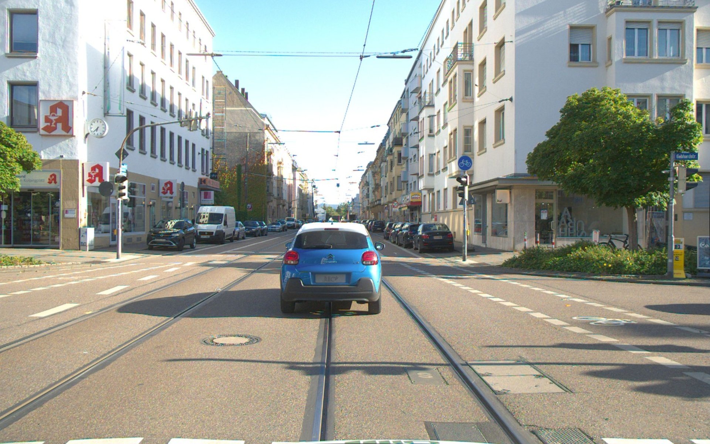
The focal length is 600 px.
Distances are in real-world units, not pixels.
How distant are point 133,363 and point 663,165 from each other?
1648cm

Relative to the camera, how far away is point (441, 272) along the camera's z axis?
19.1 m

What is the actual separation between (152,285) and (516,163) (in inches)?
732

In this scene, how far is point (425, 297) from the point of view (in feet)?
40.1

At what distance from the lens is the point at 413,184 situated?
66710 mm

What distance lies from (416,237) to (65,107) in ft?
60.1

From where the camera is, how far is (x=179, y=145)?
44681mm

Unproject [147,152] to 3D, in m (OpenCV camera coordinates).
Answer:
(-13.10, -3.86, 36.63)

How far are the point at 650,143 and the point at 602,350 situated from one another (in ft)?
40.8

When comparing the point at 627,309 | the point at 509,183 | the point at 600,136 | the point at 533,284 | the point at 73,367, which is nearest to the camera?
the point at 73,367

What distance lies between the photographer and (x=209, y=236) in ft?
129

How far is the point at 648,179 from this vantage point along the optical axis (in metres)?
18.4

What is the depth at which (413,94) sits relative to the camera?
6327 cm

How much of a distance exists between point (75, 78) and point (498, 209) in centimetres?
2158

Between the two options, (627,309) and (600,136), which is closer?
(627,309)

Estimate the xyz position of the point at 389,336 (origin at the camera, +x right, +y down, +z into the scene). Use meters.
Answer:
(0.40, 1.55, 8.27)

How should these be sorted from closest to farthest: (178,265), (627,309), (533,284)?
(627,309)
(533,284)
(178,265)

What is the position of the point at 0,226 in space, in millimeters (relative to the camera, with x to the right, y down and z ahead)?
(-17024, 379, 28175)

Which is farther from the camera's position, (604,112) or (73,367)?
(604,112)

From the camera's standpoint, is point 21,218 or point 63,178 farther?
point 21,218

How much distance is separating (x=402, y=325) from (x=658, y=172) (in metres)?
12.7

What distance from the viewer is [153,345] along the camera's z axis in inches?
300

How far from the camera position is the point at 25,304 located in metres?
11.3
